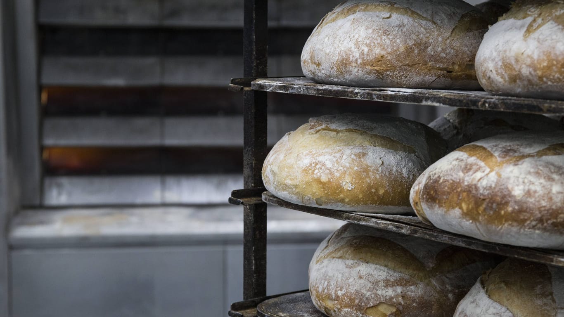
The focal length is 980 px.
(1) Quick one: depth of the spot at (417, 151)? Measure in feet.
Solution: 4.8 ft.
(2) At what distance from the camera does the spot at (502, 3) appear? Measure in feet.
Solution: 4.9 ft.
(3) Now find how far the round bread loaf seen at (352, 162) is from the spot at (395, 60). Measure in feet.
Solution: 0.5 ft.
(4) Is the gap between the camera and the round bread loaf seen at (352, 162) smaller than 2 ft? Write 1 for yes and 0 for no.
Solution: 0
